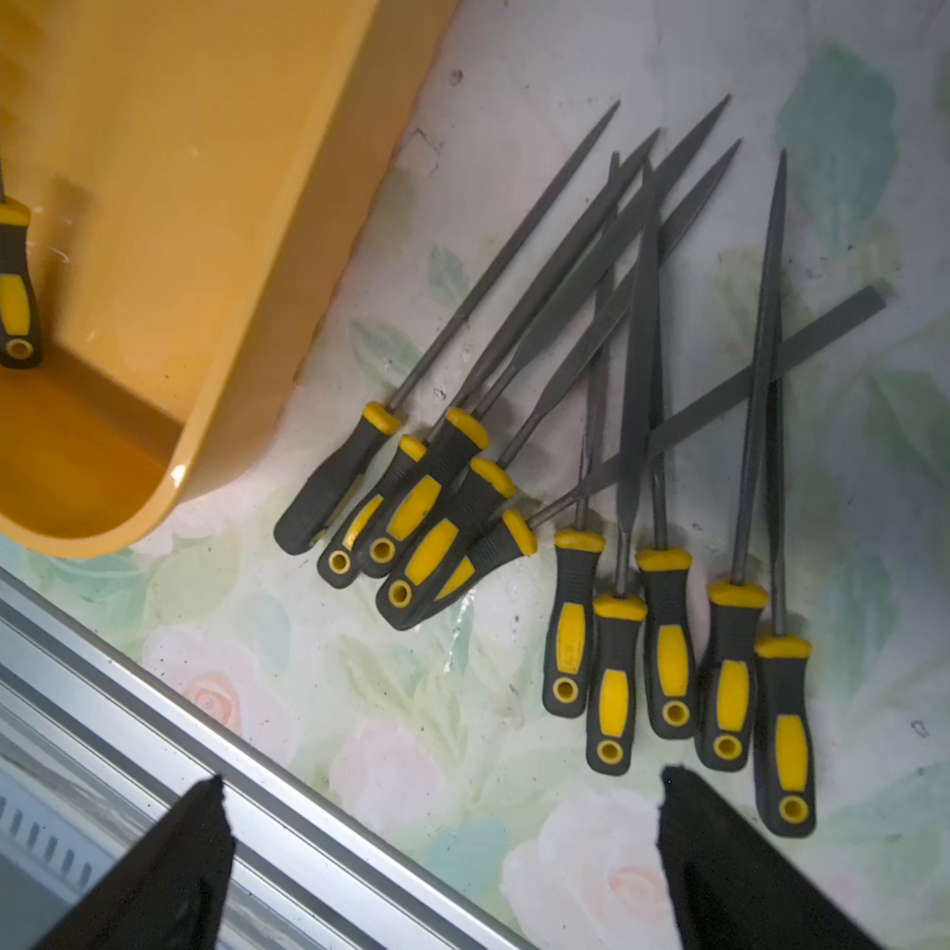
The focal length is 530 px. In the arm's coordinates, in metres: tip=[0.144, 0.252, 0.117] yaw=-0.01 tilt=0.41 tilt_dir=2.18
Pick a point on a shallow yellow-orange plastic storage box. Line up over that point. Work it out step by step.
Shallow yellow-orange plastic storage box: pixel (199, 123)
Spot straight below the gripper: (499, 591)
Offset right in the image ~ -0.112 m
Offset up in the image ~ 0.159 m
Image right, in the arm's axes = (cos(yaw), sin(yaw)) = (cos(-0.01), sin(-0.01)) = (1.000, -0.010)
Image up, in the arm's axes = (-sin(yaw), cos(yaw)) = (0.010, 1.000)
Move = offset right * image right + offset up * image up = -0.112 * (1.000, -0.010) + 0.159 * (0.010, 1.000) = (-0.110, 0.160) m
Goal = tip + move = (0.144, 0.252) + (-0.110, 0.160) = (0.034, 0.412) m
Distance to move = sqrt((-0.110)**2 + 0.160**2) = 0.194 m
Lined up to begin with (within 0.02 m)? 0.194 >= 0.02, so no
